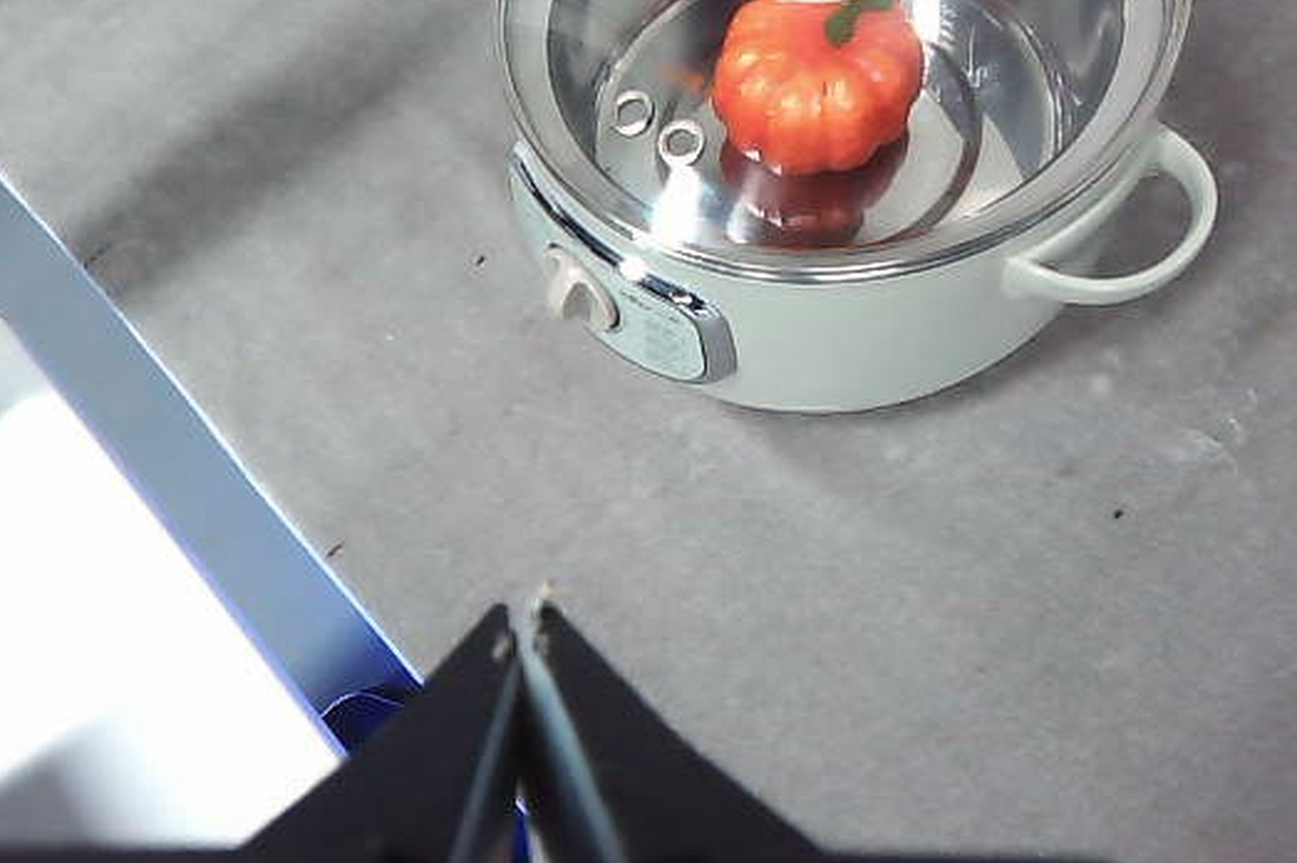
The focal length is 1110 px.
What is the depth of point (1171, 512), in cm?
44.3
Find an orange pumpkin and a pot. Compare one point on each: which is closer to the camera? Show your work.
Orange pumpkin: pixel (819, 80), depth ≈ 42.6 cm
Pot: pixel (879, 321), depth ≈ 38.7 cm
Depths: 38.7 < 42.6
Closer to the camera: pot
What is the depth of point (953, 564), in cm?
45.3
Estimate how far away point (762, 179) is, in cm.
49.2
